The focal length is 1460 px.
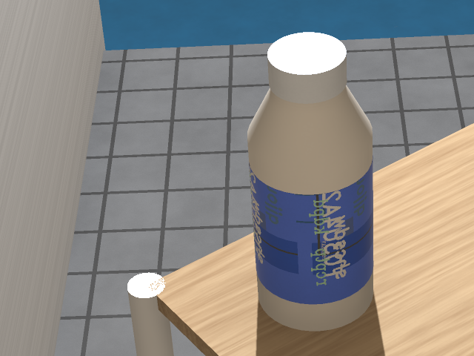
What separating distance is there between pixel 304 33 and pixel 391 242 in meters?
0.127

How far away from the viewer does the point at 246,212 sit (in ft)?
3.843

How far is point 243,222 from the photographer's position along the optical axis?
45.75 inches

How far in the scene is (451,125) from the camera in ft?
4.099

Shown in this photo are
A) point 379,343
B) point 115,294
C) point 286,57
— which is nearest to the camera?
point 286,57

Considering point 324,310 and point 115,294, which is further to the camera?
point 115,294

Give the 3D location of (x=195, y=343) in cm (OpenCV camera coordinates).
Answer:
(-1.8, 6.9, 61.6)

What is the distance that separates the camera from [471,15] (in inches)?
110.91

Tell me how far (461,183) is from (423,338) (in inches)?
4.19

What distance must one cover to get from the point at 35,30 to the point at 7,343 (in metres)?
0.246

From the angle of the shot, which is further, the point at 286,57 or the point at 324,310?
the point at 324,310

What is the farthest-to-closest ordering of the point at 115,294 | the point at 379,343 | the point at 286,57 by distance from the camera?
the point at 115,294 > the point at 379,343 > the point at 286,57

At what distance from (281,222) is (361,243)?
0.036 m

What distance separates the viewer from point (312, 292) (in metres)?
0.595

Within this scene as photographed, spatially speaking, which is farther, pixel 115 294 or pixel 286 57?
pixel 115 294

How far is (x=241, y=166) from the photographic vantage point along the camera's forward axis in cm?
122.1

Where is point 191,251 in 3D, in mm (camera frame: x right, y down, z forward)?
(-35, 57, 1137)

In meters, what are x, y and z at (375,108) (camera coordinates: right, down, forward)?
(0.121, -0.060, 1.277)

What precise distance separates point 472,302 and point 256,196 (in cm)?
10.7

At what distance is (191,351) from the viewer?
1.047 m

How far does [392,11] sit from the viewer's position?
9.344ft

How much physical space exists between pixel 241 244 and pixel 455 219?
0.097 meters

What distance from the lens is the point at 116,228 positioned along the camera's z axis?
1.166 meters
